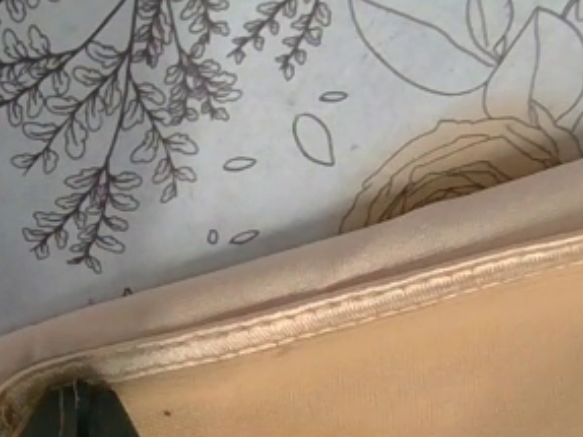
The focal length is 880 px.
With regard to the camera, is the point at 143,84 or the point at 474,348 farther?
the point at 474,348

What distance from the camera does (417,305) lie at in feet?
0.490

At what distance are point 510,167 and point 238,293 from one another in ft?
0.150

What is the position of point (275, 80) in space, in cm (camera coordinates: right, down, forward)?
(-0.3, -1.9, 12.7)

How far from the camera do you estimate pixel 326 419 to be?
0.159m

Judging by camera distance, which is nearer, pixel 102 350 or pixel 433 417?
pixel 102 350

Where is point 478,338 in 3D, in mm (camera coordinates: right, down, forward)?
(31, 21, 157)

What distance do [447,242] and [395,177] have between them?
0.013 metres

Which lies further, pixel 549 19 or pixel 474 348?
pixel 474 348

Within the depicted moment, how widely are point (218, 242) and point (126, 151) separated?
0.022 m

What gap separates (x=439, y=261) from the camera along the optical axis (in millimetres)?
145

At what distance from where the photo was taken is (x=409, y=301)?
0.148 m

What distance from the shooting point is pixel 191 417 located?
151 mm

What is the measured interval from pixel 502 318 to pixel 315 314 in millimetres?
33

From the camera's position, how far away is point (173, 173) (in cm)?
12.9

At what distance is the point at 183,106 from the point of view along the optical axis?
0.409 feet

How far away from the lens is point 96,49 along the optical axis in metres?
0.117

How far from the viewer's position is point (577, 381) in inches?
6.61

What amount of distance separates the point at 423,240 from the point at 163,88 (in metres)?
0.048

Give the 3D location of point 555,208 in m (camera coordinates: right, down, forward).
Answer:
(0.039, -0.001, 0.145)
